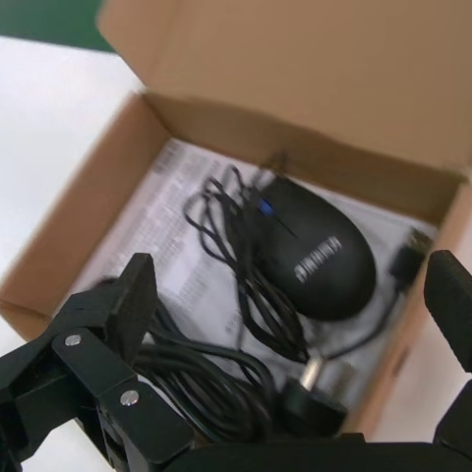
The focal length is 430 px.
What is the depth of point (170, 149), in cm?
36.7
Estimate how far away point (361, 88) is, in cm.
25.7
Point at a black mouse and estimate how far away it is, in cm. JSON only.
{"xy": [315, 260], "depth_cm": 24.4}
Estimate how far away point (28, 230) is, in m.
0.385
